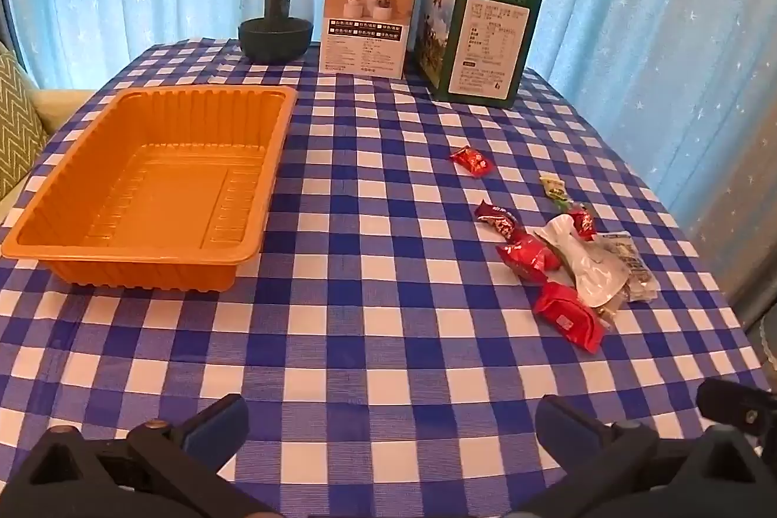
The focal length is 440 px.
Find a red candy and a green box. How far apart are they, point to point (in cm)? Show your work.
Red candy: at (468, 157), depth ≈ 48.1 cm
Green box: at (474, 27), depth ≈ 51.6 cm
Gap in the image plane ≈ 21.0 cm
Depth gap = 51.6 - 48.1 = 3.5 cm
Straight-line distance = √(gap in the image plane² + depth gap²) = √(21.0² + 3.5²) = 21.3 cm
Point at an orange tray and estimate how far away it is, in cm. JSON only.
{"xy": [161, 194], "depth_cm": 38.6}
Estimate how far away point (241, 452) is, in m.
0.25
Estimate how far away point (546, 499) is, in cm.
6.6
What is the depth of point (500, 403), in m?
0.30
